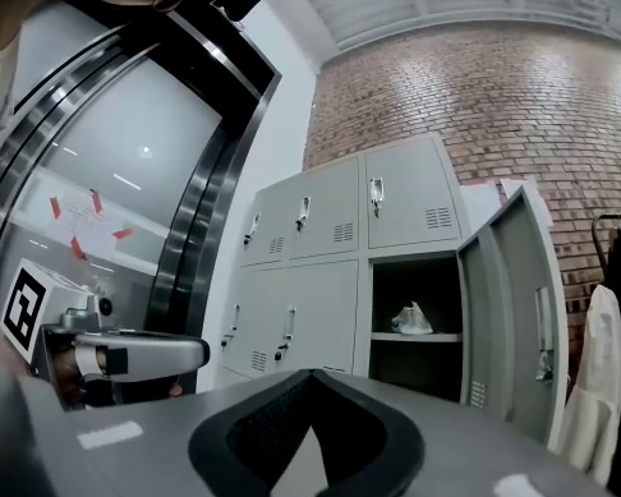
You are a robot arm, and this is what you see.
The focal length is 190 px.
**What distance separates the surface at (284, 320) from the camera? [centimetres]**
That's 61.5 cm.

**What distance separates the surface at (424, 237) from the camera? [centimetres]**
That's 48.7 cm.

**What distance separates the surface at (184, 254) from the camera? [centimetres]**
That's 83.7 cm.

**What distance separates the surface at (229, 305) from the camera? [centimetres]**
That's 79.6 cm.

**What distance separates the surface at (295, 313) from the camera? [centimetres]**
That's 60.3 cm.

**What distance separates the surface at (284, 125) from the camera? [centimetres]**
That's 145.9 cm.

